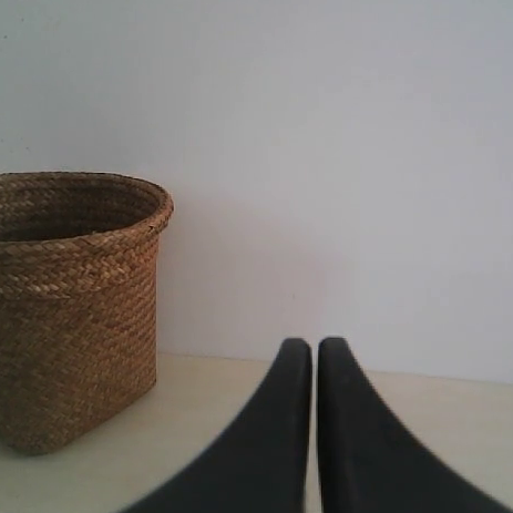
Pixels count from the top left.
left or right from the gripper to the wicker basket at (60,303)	left
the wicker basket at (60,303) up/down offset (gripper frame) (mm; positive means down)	162
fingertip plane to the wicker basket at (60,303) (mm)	338
